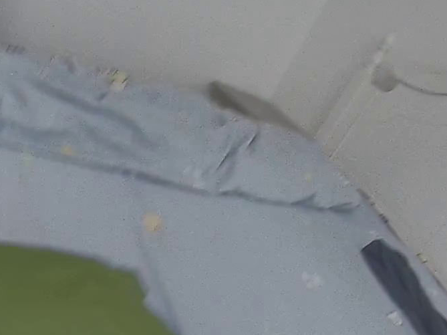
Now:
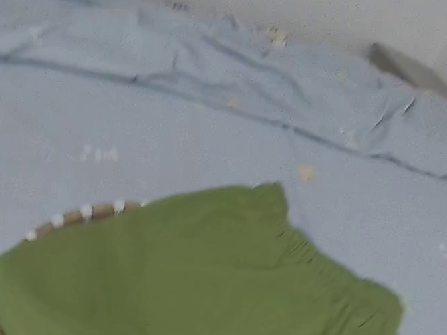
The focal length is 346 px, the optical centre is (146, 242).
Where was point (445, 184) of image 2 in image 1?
[295, 210]
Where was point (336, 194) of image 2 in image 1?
[188, 240]
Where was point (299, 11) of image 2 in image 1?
[139, 54]
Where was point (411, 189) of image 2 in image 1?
[264, 221]
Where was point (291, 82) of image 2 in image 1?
[130, 124]
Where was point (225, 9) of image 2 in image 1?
[65, 52]
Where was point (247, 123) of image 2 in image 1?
[83, 172]
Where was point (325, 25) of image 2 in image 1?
[165, 66]
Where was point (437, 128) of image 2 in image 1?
[282, 157]
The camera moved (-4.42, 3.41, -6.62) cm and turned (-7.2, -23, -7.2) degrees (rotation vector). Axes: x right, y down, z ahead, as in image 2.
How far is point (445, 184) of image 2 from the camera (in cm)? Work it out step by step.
Match in image 1: (295, 210)
Lens distortion: too large to triangulate
Depth by eye ~ 62.8 cm
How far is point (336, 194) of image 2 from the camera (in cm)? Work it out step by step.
Match in image 1: (188, 240)
Lens distortion: too large to triangulate
Depth by eye ~ 50.1 cm
